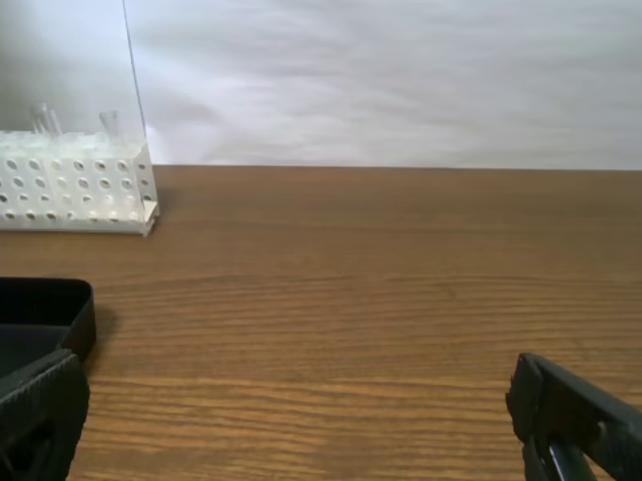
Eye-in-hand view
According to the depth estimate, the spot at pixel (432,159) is 638 millimeters from the camera.
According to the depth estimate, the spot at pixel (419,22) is 534 millimeters from the camera.
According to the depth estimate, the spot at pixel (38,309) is 325 millimeters from the camera.
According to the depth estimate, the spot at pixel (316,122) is 600 millimeters from the camera.
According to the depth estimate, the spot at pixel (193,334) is 338 millimeters from the camera.
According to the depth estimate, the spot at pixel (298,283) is 400 millimeters from the camera.
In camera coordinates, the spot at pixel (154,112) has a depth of 578 millimeters.
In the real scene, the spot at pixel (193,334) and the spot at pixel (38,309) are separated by 121 millimeters, point to point.
